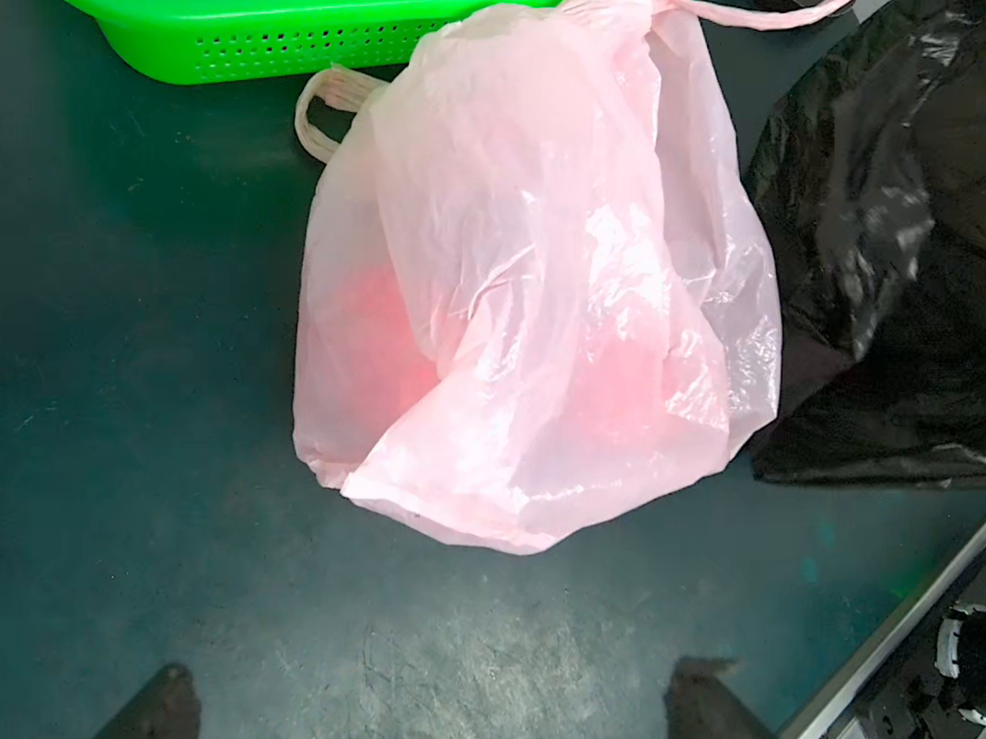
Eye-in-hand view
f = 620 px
- Need to know: does aligning with the bag at [539, 322] require a leftward move of the jaws?
- no
- Robot self-check: advance 230 mm in gripper direction; still short of the bag at [539, 322]?
- no
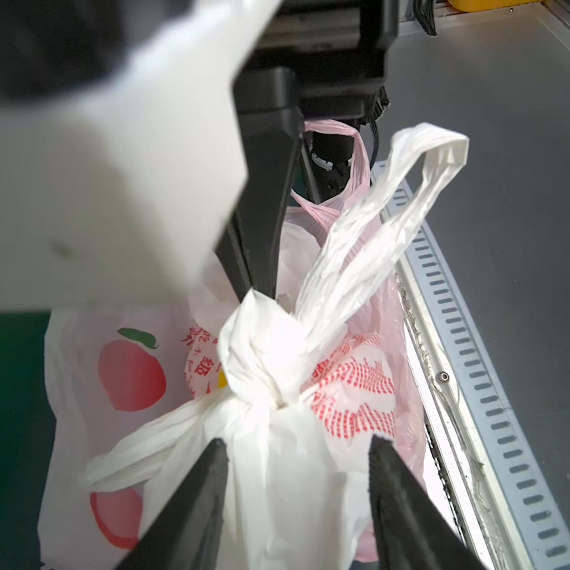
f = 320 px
- Need to know: does aligning with the white bag at [265, 406] require a leftward move of the jaws?
- yes
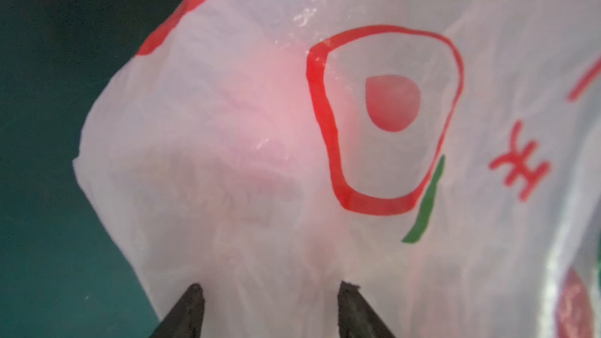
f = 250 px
- Need to know: does aligning with the plastic bag at [324, 144] require a leftward move of the jaws?
- no
